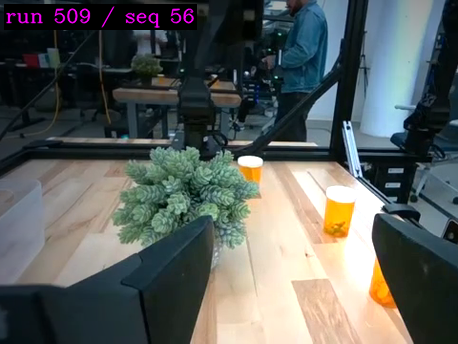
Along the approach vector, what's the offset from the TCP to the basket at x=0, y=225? 159 mm
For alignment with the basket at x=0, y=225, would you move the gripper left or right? left
